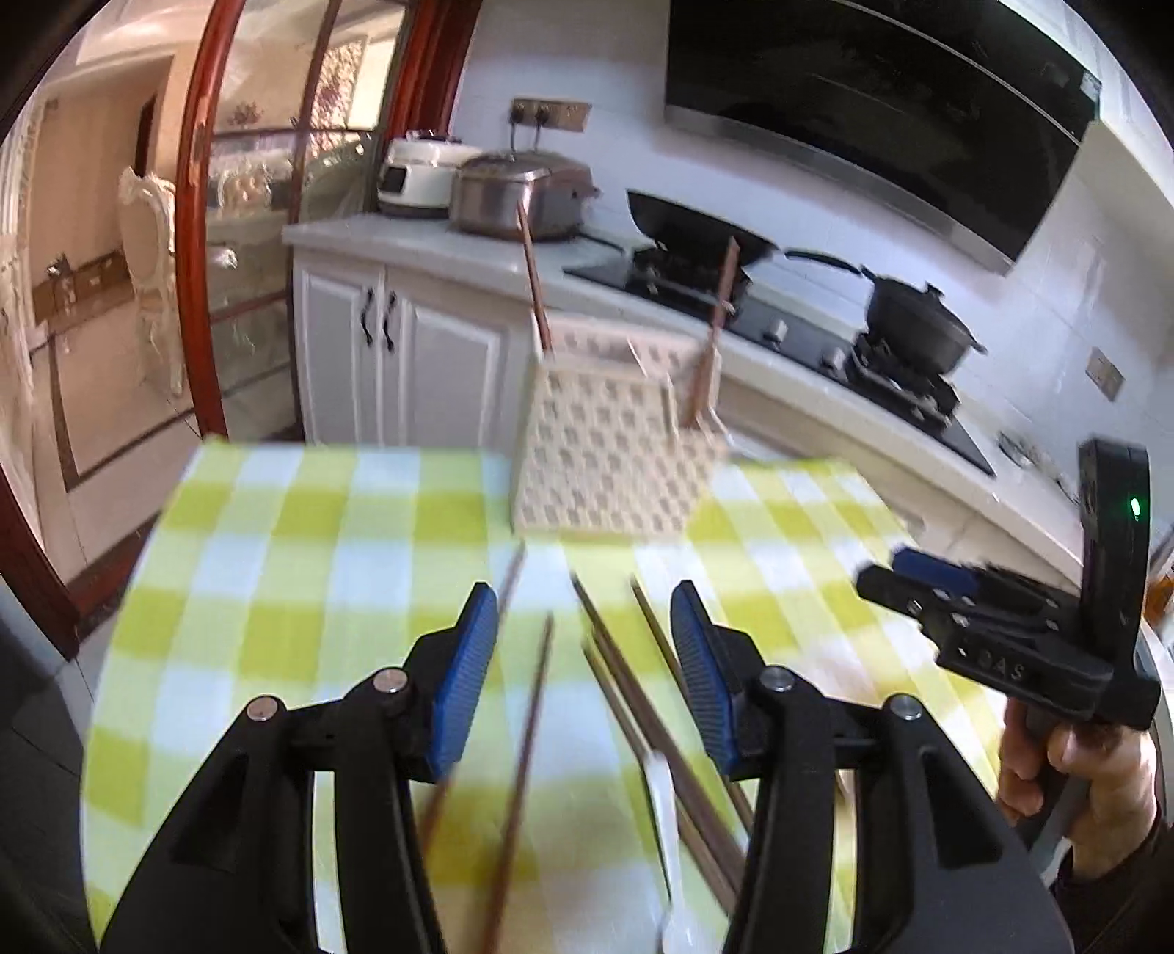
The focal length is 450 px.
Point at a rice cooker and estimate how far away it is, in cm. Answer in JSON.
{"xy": [422, 164], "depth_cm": 87.6}
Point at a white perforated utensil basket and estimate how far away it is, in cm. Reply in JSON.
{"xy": [605, 459], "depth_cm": 30.5}
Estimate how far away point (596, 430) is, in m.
0.29
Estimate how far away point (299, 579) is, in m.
0.26
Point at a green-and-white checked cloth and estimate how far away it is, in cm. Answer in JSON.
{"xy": [291, 571], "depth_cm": 26.2}
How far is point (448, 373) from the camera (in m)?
0.82
